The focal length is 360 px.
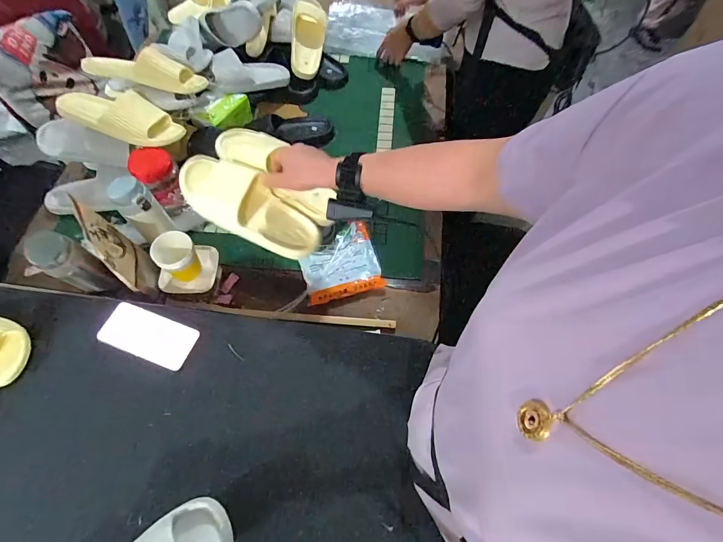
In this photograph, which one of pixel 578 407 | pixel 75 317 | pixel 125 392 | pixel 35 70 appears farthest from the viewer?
pixel 35 70

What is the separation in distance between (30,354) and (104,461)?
0.781 ft

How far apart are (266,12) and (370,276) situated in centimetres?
88.3

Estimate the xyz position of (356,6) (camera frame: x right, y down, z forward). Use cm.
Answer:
(-2.0, -91.7, 128.1)

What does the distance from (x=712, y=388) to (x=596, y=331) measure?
0.194ft

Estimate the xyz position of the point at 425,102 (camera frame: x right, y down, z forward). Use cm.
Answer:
(17.6, -47.3, 103.8)

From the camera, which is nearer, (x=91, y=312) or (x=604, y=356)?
(x=604, y=356)

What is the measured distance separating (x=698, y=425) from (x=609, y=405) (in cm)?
3.9

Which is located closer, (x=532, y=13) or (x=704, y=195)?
(x=704, y=195)

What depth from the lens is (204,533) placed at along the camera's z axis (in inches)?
16.89

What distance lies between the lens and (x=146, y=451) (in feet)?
1.71

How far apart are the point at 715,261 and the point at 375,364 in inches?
18.92

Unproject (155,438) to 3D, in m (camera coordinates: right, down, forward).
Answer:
(-0.314, 0.256, 0.530)

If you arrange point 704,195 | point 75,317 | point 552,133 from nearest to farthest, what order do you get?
point 704,195, point 552,133, point 75,317

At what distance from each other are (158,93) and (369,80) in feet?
1.99

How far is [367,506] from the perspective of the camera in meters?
0.50

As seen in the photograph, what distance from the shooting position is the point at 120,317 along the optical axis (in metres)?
0.60

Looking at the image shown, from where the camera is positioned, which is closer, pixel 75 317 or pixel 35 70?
pixel 75 317

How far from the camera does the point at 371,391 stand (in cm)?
58.9

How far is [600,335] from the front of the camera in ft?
0.69

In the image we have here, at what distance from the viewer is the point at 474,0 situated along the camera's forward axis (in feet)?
2.61

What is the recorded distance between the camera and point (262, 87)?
1.00 m

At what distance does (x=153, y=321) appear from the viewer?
608mm
